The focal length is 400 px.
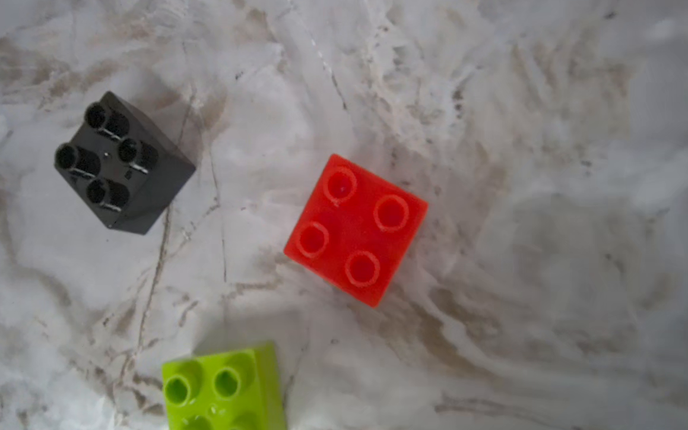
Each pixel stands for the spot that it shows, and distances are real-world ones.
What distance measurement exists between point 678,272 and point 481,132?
6.7cm

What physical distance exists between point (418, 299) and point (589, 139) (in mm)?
67

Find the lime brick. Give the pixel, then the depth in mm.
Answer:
[223, 407], 113 mm

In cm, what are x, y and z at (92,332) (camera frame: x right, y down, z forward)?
(-9.7, 4.2, 14.2)

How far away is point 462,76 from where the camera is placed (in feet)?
0.452

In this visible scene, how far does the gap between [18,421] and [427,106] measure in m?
0.190

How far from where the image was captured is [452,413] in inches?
4.79

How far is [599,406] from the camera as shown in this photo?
0.117 m

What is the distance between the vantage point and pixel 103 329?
0.465ft

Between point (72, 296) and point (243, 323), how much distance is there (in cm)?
7.2

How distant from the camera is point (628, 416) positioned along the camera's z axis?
0.116 meters

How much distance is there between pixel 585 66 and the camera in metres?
0.133

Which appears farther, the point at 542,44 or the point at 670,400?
the point at 542,44

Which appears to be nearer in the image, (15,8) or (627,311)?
(627,311)

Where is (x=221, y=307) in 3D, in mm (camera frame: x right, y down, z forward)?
(-44, 31, 137)

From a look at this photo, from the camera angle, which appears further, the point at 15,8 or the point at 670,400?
the point at 15,8

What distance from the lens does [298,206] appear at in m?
0.139

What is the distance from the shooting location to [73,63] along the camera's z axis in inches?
6.31
